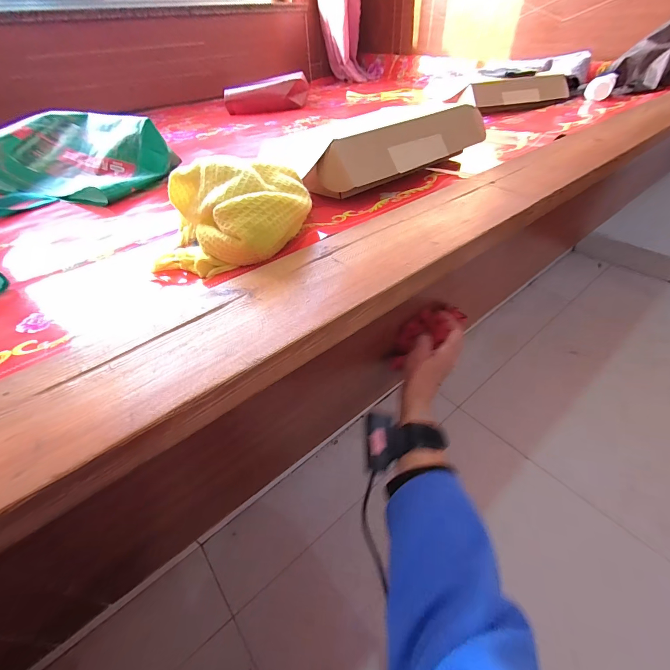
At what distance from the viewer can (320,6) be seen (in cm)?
169.1

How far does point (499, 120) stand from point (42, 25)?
1.699 meters

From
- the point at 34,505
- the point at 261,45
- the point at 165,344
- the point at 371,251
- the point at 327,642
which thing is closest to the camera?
the point at 34,505

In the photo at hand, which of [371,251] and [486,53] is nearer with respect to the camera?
[371,251]

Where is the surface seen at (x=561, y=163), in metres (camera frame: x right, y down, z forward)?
(0.425, -0.322, 0.609)

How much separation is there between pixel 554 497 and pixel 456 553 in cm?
73.4

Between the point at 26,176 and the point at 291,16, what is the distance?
1647 mm

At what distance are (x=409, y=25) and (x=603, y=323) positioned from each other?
1717 millimetres

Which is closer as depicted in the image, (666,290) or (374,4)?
(666,290)

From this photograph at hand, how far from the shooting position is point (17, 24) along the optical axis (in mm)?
1164

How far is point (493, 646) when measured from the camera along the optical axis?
231mm

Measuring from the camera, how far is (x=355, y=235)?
0.449 m

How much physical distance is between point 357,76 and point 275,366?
81.33 inches

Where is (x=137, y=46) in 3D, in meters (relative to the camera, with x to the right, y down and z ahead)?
(-0.915, -1.339, 1.503)

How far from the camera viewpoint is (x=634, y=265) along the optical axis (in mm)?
1453

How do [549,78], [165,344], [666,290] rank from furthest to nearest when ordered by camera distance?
[666,290] → [549,78] → [165,344]

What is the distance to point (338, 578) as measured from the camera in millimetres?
694

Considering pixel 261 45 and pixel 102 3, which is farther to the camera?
pixel 261 45

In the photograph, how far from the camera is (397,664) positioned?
0.248m

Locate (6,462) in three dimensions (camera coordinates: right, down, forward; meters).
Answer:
(-0.229, 0.088, 0.225)

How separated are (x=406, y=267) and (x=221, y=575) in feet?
2.579

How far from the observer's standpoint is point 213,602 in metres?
0.689

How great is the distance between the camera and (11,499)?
0.206 m
